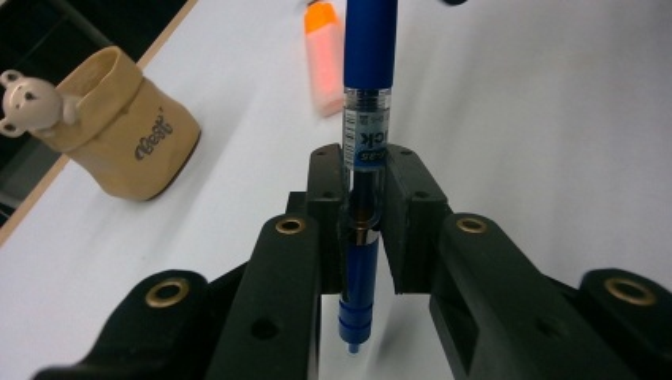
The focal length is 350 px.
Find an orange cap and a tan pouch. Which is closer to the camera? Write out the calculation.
Orange cap: at (320, 16), depth ~ 25.8 cm
Tan pouch: at (132, 138), depth ~ 22.4 cm
Depths: 22.4 < 25.8
Closer to the camera: tan pouch
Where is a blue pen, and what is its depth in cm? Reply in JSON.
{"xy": [360, 277], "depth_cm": 10.1}
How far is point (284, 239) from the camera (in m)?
0.070
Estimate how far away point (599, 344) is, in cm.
4.6
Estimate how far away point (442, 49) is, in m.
0.206
